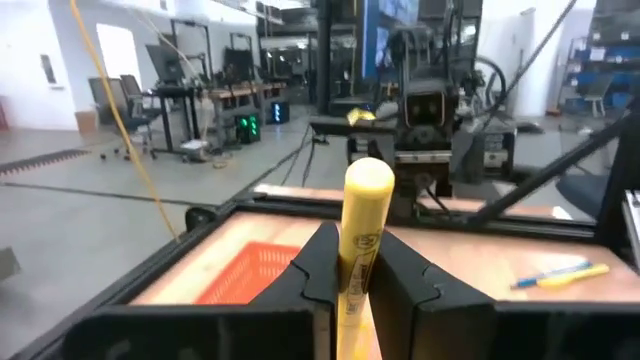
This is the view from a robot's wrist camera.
(1) Estimate depth: the surface at (146, 28). Report lengths in feet. Just the number.
Solution: 16.1
(2) Say the depth of the surface at (41, 162). Report lengths in feet. Just the number.
Solution: 13.8
(3) Am I right that the pencil seen at (358, 236) is closer to the camera than the surface at (128, 107), or not? Write 1 for yes and 0 for no.
Solution: 1
(4) The surface at (294, 101) closer than the surface at (571, 198)? Write 1 for yes and 0 for no.
Solution: 0
(5) Which has more distance from the camera: the surface at (321, 193) or the surface at (89, 237)?
Solution: surface at (89, 237)
(6) Distance, the pencil seen at (358, 236) to the surface at (128, 107)? Report lengths in feet. Just the number.
Solution: 18.3
